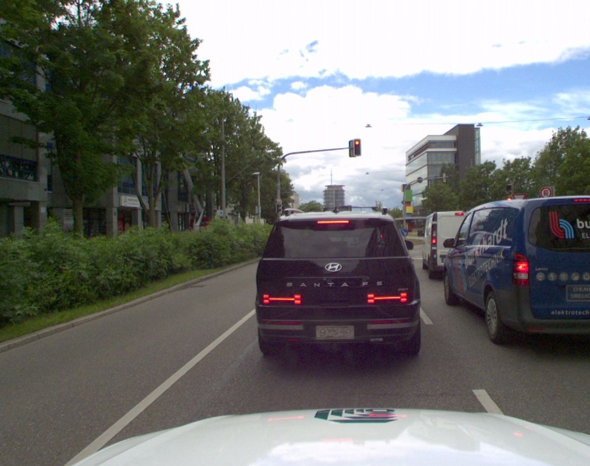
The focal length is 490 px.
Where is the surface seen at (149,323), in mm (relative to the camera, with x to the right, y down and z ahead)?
(-2413, 1516, 8709)

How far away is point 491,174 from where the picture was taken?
6251 cm

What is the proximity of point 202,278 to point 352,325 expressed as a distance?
38.5ft

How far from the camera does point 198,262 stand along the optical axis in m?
17.8

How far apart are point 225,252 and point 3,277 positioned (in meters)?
11.0

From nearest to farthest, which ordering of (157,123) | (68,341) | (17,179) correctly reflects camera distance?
(68,341), (17,179), (157,123)

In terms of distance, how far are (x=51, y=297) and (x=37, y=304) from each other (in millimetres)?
521

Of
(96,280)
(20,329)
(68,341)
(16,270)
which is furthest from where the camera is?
(96,280)

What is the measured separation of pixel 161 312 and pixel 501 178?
188ft

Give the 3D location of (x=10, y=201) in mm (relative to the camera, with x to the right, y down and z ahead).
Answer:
(-14097, -1577, 26355)

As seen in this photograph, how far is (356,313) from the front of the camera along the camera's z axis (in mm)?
4972

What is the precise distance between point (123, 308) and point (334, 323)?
280 inches

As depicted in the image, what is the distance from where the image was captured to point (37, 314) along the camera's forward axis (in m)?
7.98

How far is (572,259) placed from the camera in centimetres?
516

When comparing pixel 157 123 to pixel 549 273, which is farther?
pixel 157 123

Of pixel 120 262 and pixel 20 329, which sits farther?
pixel 120 262

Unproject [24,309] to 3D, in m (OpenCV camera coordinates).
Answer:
(-4.09, 1.15, 8.05)

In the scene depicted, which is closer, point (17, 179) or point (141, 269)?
point (141, 269)

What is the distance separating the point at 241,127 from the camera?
48.1 m

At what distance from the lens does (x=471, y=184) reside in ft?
208

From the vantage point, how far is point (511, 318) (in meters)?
5.46

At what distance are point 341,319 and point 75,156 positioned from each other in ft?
69.8

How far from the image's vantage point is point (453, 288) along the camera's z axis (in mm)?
8920
